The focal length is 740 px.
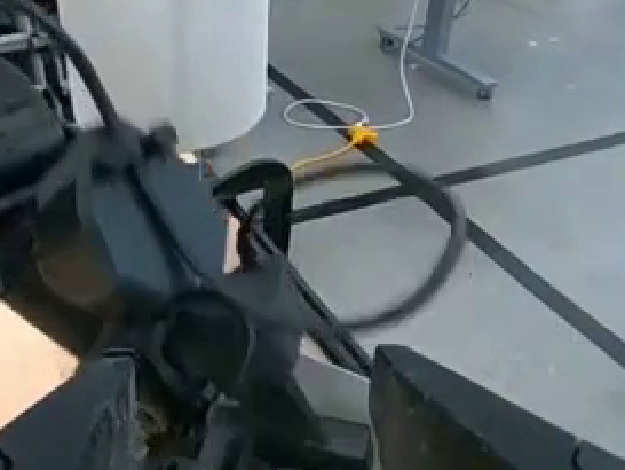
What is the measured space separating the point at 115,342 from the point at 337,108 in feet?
8.955

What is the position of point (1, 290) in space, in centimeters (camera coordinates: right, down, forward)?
(-14.9, 2.6, 33.6)

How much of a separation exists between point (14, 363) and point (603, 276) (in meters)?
1.928

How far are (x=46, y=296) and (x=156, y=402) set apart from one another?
71mm

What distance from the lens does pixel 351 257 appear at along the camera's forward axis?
86.34 inches

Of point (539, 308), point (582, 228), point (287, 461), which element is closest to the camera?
point (287, 461)

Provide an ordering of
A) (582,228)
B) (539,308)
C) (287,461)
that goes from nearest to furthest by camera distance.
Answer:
(287,461), (539,308), (582,228)

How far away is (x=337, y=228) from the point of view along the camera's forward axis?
231.2 cm

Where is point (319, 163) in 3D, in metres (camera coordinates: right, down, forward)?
(0.012, -0.244, 2.620)

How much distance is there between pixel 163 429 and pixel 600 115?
2.993m

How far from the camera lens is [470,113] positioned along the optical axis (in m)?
3.028

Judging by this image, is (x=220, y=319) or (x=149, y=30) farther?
(x=149, y=30)

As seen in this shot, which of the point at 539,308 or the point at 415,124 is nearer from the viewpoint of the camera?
the point at 539,308

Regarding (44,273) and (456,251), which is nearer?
(44,273)

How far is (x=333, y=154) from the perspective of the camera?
2681 millimetres

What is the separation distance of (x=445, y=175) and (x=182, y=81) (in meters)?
2.175

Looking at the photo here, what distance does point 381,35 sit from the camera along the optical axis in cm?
358.9

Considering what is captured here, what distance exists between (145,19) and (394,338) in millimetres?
1522

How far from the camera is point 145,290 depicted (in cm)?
28.7

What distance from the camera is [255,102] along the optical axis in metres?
0.569

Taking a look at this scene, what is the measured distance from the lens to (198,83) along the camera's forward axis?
0.512 m

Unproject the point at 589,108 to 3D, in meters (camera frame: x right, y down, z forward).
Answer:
(1.048, -0.486, 3.107)

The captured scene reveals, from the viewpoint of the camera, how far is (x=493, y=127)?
292.5 cm
